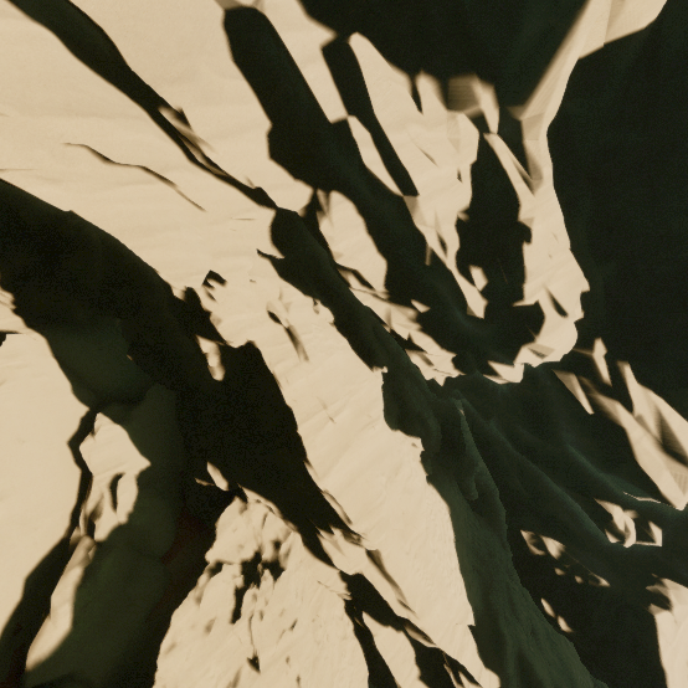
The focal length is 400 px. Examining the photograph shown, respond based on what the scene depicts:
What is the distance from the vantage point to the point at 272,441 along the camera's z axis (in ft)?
47.0

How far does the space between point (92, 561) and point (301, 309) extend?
1064 cm

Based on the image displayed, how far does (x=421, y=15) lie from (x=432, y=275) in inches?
256

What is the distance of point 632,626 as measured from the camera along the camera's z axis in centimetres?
1712

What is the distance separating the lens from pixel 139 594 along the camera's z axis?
13.8m

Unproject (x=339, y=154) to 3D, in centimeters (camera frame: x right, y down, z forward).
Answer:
(-9, -500, 1030)

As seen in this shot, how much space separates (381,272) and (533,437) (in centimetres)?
1197

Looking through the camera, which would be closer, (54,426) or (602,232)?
(602,232)

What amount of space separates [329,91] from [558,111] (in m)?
6.24

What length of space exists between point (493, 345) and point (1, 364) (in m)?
18.3

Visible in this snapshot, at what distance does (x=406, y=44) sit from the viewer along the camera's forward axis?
877cm

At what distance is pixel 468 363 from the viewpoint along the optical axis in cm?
1547

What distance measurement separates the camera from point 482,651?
1751cm

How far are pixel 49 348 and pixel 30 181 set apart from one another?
12.5 m

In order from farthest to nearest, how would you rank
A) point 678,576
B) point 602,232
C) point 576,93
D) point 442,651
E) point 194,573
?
point 678,576 → point 442,651 → point 194,573 → point 602,232 → point 576,93

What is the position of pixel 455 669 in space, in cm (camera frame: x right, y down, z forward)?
(460, 1331, 1656)

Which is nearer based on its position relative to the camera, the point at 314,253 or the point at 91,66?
the point at 91,66

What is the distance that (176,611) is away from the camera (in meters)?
12.0

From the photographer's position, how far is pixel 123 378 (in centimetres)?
1928

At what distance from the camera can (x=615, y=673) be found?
15.8 meters

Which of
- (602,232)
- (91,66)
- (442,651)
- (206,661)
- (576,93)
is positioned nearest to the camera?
(91,66)

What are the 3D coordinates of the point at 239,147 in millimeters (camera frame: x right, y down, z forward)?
(-2495, -4735, 9493)

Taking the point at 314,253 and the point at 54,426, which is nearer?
the point at 314,253
